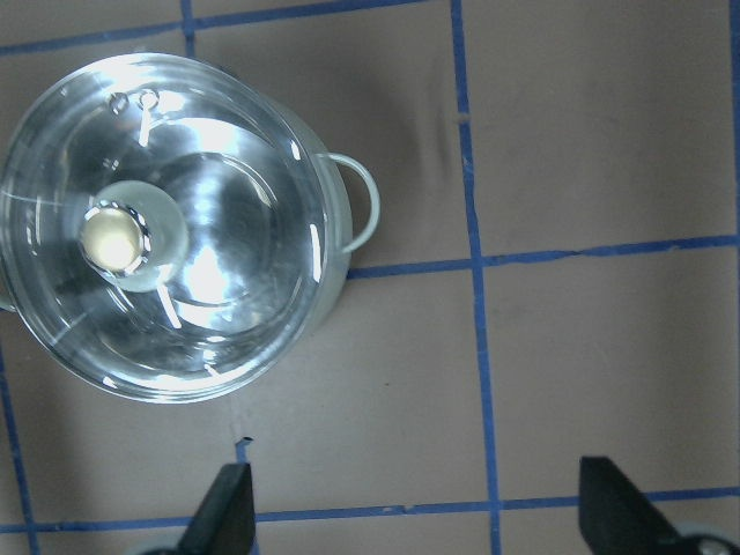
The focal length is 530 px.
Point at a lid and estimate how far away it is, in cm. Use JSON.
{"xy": [163, 231], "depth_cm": 32.9}
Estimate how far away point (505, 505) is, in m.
0.518
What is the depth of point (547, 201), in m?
0.481
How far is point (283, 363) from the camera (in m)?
0.516
